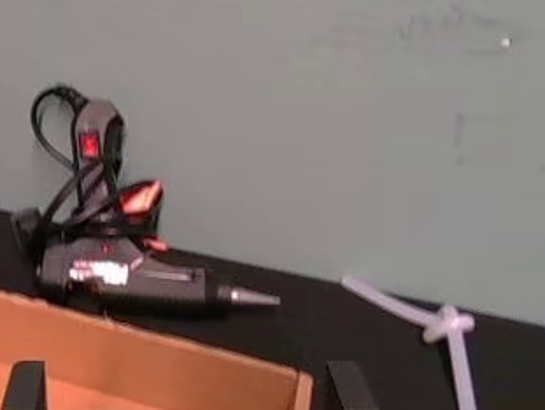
Query: Which one's further back, point (417,11) or point (463,219)? Answer in a sentence.
Result: Point (463,219) is deeper.
Query: Estimate depth: point (23,35). In cm, please. Answer in a sentence.
Result: Point (23,35) sits about 36 centimeters away.
Query: Which has the larger depth value, point (391,177) or point (55,342)? Tell me briefly.
Result: Point (391,177), I'd say.
Query: How far from the camera would you say point (500,172) is (cm)? Tell me briefly.
Result: Roughly 36 centimeters from the viewpoint.
Query: Could you estimate how far point (516,242) is from the camera (cm)? Tell me briefly.
Result: Estimated at 38 centimeters.
